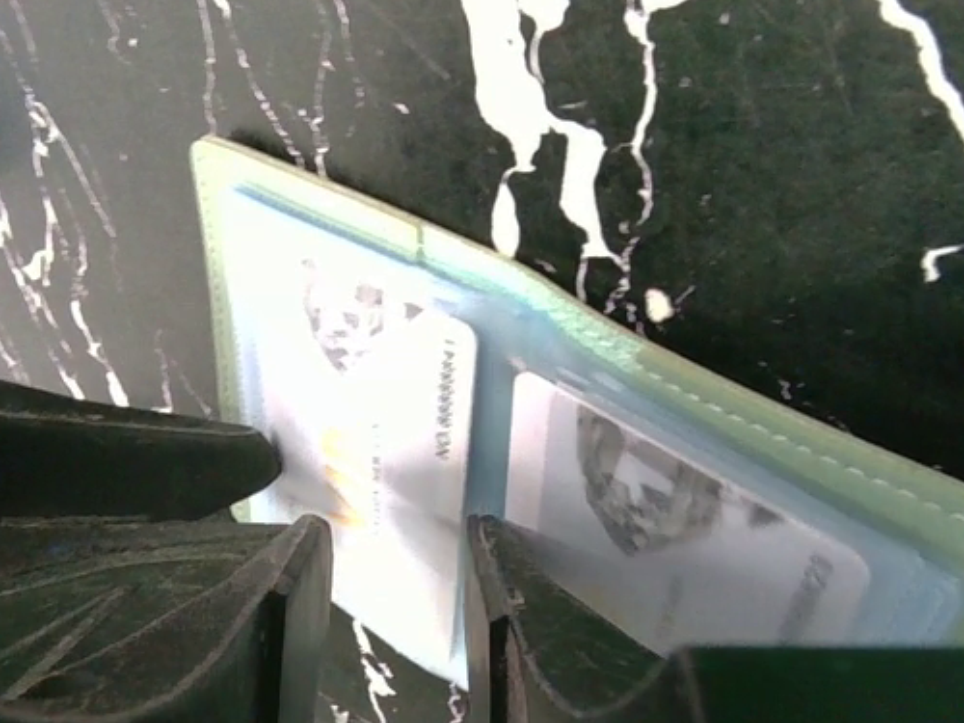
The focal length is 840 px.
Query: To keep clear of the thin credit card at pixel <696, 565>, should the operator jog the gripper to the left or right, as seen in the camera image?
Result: left
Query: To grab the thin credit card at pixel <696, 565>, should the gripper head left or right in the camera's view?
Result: right
